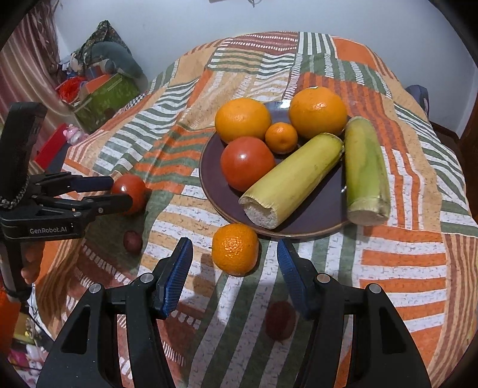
Any idea how wide the loose mandarin at (235, 249) is? Measure in mm. Tell me briefly. -> 33 mm
Find the distance between the small mandarin at (281, 137) and the camera. Measure in mm. Tell me briefly. -> Estimated at 173 mm.
Which lies at the greater depth: the tomato or the loose mandarin at (235, 249)? Tell me briefly. -> The tomato, I'd say.
Camera distance of the dark plate? Measure in mm. Tell me briefly. -> 132 mm, roughly.
